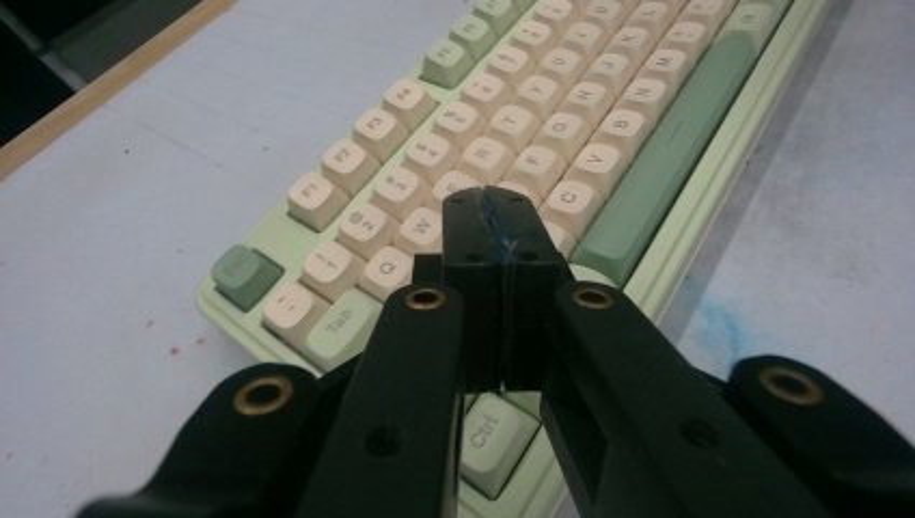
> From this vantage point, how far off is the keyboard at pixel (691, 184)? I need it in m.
around 0.156 metres
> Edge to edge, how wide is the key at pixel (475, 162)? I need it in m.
around 0.017 metres
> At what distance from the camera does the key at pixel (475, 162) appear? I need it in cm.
around 17.1 centimetres
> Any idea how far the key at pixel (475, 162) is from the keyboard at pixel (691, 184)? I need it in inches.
around 2.9 inches
